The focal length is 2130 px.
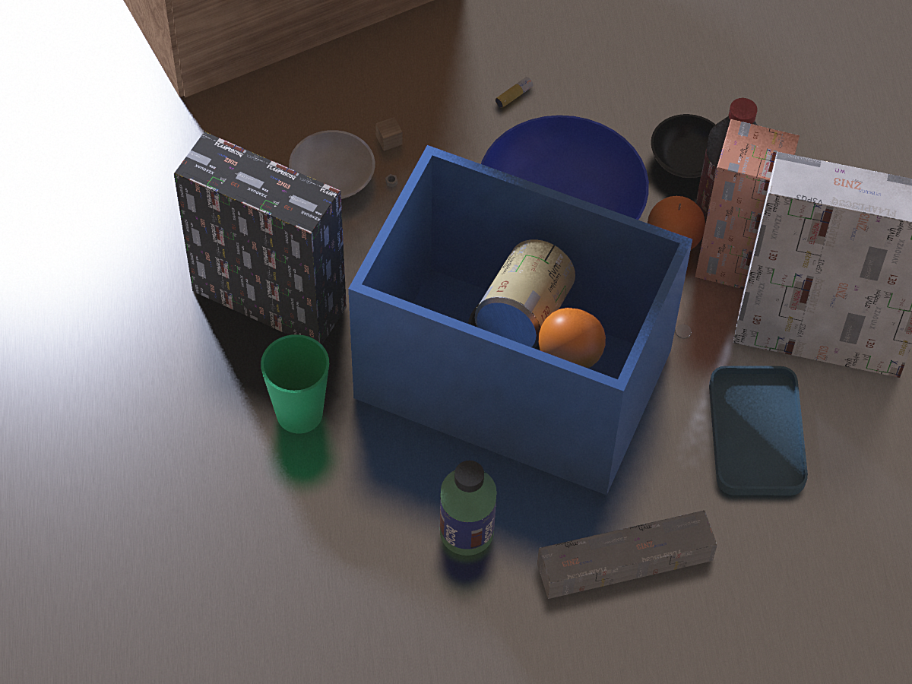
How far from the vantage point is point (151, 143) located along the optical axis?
253.7 cm

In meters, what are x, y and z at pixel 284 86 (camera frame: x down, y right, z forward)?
(-0.310, -0.208, 2.586)

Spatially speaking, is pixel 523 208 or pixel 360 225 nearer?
pixel 523 208

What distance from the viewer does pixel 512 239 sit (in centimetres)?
232.6

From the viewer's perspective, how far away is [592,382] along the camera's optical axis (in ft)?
6.96

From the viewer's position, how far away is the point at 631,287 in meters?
2.31

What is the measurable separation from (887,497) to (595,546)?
0.33 metres

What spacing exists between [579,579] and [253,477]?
37.2 centimetres

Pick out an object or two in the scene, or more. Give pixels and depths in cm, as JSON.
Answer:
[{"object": "box", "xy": [262, 238], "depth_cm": 225.3}, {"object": "coin", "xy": [683, 331], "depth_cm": 240.6}]

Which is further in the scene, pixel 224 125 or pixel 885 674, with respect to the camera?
pixel 224 125

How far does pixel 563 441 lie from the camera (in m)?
2.24

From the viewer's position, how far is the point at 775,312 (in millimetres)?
2332

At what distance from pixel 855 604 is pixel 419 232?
61.2 cm

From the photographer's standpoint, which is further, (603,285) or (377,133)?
(377,133)

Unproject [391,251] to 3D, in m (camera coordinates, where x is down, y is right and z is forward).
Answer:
(-0.095, -0.068, 2.238)

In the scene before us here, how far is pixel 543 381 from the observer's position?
2.16 metres

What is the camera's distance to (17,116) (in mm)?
2555

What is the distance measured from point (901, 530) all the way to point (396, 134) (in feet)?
2.45
